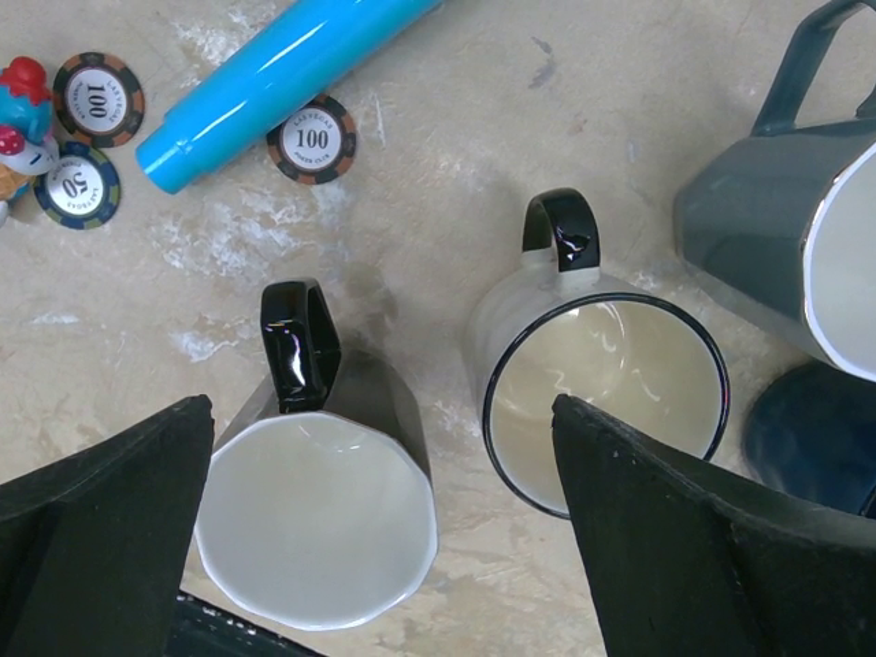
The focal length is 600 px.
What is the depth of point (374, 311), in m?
0.291
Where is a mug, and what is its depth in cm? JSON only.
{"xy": [570, 334], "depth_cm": 29.3}
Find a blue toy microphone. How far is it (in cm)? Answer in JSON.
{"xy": [325, 34], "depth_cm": 22.6}
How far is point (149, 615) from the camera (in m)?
0.110
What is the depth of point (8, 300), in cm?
29.1
